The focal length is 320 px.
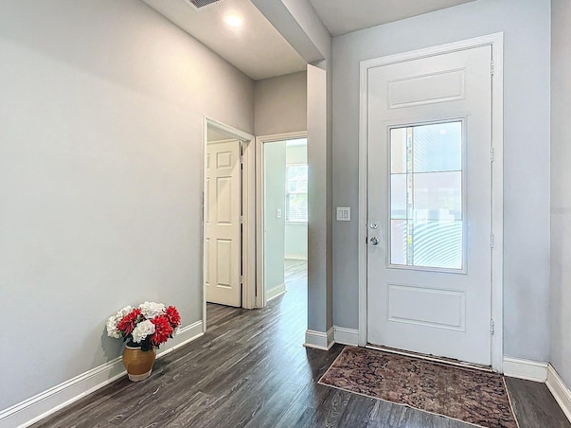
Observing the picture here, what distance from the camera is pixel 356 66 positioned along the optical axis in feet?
9.52

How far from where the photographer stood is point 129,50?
2.38m

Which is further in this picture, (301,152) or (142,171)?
(301,152)

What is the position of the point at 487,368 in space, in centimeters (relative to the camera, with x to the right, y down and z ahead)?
(152, 117, 244)

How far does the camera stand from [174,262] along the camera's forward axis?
9.35 ft

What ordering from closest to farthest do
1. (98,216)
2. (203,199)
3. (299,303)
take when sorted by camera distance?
(98,216), (203,199), (299,303)

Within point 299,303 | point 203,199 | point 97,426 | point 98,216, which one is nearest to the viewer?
point 97,426

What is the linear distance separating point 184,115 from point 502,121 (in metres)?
2.60

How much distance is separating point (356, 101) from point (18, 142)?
2.49 metres

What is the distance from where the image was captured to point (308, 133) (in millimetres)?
2902

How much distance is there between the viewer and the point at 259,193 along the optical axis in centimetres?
396

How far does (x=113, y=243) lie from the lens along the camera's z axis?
229 cm

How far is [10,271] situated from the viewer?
5.69 ft

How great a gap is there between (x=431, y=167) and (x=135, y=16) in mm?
2616

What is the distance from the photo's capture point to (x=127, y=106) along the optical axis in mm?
2371

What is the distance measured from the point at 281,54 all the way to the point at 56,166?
2.38 m

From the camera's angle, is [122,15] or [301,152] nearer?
[122,15]

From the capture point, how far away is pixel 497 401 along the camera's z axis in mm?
2060

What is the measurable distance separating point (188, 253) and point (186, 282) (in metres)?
0.27

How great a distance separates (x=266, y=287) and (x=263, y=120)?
2153 millimetres

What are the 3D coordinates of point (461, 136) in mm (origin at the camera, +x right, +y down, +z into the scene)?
(1391, -610, 2533)

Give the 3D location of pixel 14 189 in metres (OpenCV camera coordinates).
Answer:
(-1.49, -0.13, 1.74)
